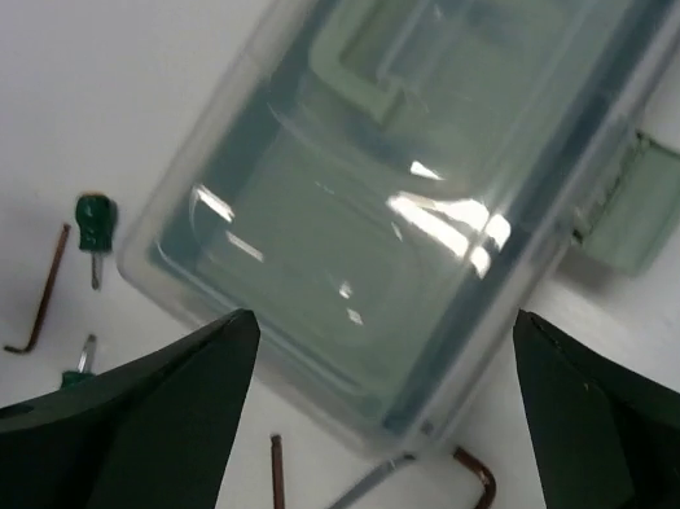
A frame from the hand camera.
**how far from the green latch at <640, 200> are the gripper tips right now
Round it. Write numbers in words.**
twenty-four centimetres

